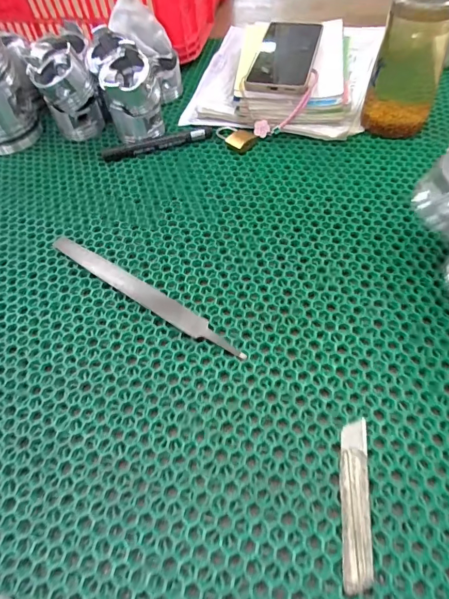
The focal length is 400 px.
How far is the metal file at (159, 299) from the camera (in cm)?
38.0
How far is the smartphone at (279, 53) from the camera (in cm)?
52.6
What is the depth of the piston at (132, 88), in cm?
50.3
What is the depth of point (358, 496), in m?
0.265
